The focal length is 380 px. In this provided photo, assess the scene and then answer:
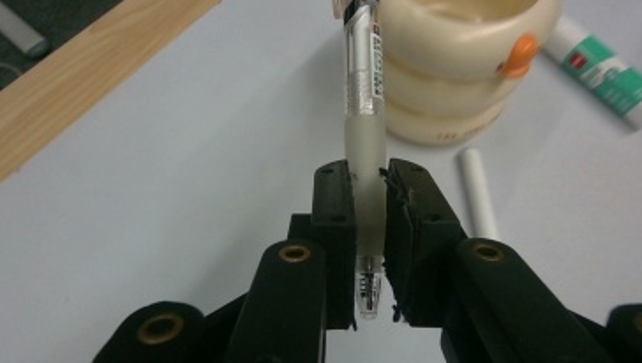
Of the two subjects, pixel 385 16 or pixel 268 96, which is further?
pixel 268 96

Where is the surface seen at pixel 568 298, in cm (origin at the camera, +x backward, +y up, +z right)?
(-21.6, -6.8, 14.3)

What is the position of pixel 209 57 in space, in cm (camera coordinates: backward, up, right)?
(-30.3, 9.8, -8.8)

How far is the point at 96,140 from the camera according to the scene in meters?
0.276

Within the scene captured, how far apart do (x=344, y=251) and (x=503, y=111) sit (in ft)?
0.789

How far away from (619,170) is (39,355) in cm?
37.2

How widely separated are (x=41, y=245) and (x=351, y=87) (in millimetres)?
246

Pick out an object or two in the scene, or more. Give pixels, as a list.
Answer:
- clear plastic pen [362,81]

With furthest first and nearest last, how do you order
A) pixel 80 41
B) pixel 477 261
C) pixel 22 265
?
pixel 80 41 > pixel 22 265 > pixel 477 261

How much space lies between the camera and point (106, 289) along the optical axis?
231mm

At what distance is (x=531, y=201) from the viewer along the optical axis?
9.47 inches

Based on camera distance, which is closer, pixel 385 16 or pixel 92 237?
pixel 385 16

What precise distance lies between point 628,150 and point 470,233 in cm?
12.9

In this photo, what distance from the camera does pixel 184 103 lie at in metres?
0.286

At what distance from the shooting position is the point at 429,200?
3.14 inches

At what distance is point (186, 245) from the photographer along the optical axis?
0.788 feet

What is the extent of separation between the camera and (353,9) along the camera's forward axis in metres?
0.098

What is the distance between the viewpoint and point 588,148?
25.4 cm
